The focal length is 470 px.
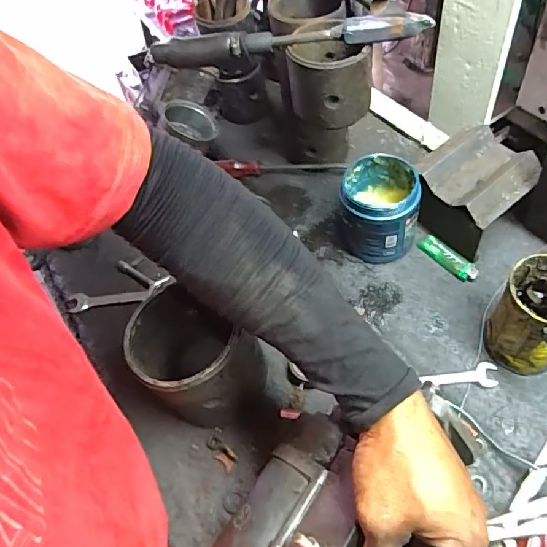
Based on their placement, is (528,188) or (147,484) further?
(528,188)

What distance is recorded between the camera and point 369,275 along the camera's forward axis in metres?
0.573

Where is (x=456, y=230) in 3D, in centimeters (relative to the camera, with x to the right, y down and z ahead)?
(23.7, -5.6, 58.9)

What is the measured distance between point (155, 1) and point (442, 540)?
9.034ft

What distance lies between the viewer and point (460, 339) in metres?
0.513

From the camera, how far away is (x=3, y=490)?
0.861ft

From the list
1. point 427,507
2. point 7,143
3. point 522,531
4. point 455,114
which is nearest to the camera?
point 7,143

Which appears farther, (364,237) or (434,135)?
(434,135)

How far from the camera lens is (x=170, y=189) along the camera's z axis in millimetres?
321

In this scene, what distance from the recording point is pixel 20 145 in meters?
0.240

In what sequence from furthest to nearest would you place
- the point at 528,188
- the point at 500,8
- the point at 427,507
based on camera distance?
1. the point at 500,8
2. the point at 528,188
3. the point at 427,507

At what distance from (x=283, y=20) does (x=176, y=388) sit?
39.5 centimetres

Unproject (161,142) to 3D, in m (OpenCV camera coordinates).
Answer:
(-0.076, -0.091, 0.329)

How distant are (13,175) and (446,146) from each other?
0.468 m

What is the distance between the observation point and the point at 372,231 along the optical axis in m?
0.531

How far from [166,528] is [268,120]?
1.842 ft

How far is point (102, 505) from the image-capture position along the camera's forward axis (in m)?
0.371

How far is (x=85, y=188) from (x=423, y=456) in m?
0.255

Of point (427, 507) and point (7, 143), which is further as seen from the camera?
point (427, 507)

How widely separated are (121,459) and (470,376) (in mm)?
339

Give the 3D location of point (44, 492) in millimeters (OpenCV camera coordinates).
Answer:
(-130, 125, 297)

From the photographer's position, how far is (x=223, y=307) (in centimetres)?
33.8

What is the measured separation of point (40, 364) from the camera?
1.006ft
